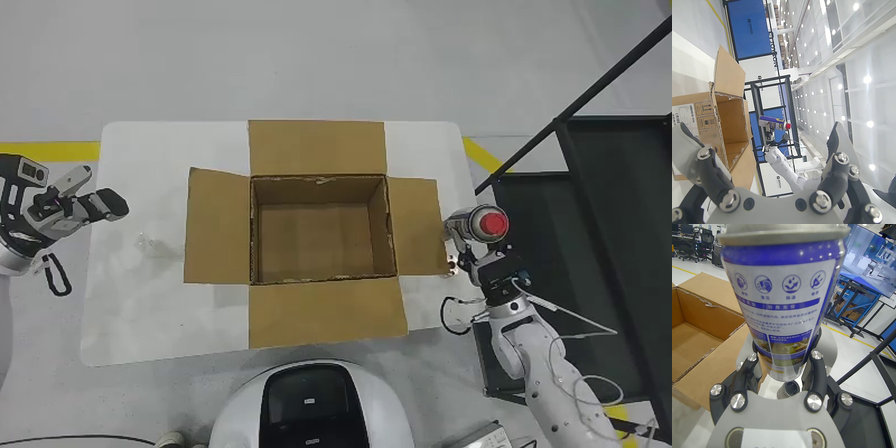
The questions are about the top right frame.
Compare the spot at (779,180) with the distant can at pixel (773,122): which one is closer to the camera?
the distant can at pixel (773,122)

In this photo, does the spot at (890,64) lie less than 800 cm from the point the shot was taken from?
yes

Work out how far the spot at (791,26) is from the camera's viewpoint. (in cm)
approx. 569.9 cm

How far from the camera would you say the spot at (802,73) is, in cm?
approx. 585.6 cm

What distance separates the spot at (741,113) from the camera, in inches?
approx. 23.9 in

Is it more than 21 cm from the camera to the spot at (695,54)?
yes

